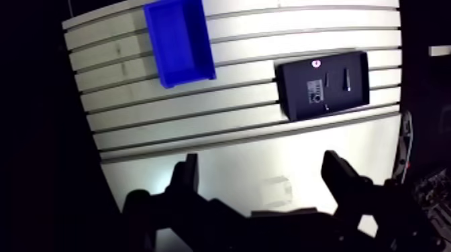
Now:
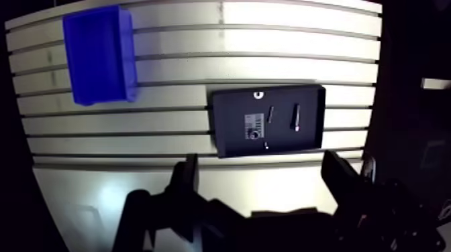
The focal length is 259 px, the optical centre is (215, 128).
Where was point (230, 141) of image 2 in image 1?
[299, 106]
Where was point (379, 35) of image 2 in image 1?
[398, 6]
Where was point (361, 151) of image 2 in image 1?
[398, 106]
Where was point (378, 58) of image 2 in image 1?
[399, 25]
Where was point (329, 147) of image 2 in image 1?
[375, 103]
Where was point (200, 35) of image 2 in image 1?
[262, 17]
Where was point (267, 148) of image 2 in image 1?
[328, 109]
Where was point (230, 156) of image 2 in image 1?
[299, 119]
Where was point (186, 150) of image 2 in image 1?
[260, 121]
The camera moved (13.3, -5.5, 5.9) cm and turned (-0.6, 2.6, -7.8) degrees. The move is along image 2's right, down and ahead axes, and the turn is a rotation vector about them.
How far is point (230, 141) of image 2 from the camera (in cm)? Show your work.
Match in image 1: (299, 106)
Lens distortion: small
Without the rotation = (299, 106) rotated by (0.6, -2.6, 7.8) degrees = (289, 114)
Disparity in x = 289 - 230 = 59 px
Pixels from centre = 289 - 215 = 74 px
Depth = (focal length × move right - pixels from centre × move ahead) / disparity = (259 × 13.3 - 74 × 5.9) / 59 = (3444.7 - 436.6) / 59 = 3008.1 / 59 = 51.0 cm
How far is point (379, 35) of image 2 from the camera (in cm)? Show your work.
Match in image 1: (398, 6)
Lens distortion: too large to triangulate
Estimated depth ≈ 42.5 cm
